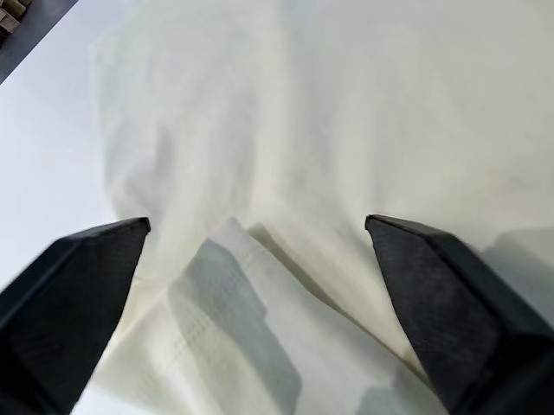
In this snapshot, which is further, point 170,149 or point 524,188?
point 170,149

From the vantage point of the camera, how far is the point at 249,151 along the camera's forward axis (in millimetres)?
152

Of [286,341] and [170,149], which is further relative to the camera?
[170,149]

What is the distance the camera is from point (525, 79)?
0.342 feet

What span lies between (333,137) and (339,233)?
0.05 m

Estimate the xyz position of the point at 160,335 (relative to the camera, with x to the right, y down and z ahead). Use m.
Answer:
(-0.050, 0.050, 0.112)

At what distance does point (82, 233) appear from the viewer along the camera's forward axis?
0.243 feet

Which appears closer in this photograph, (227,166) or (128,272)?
(128,272)

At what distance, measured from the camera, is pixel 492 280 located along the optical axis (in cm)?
5.5

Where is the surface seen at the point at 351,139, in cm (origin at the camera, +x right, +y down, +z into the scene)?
(3.6, -3.9, 12.8)

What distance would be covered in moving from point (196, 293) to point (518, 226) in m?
0.12

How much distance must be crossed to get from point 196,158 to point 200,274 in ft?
0.28

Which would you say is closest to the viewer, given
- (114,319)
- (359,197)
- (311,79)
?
(114,319)

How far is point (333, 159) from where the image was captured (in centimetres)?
12.7

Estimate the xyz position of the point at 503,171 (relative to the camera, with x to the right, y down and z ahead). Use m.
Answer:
(0.083, -0.017, 0.096)

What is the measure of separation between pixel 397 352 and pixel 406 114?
0.10 meters

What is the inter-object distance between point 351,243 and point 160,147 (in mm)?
156

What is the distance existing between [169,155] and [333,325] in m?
0.16

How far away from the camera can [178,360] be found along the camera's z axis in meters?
0.10

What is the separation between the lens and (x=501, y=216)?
91 mm

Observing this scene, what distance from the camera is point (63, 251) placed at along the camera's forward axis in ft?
0.21

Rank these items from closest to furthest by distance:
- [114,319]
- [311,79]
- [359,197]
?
[114,319]
[359,197]
[311,79]

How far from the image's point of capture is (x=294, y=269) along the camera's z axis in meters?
0.11
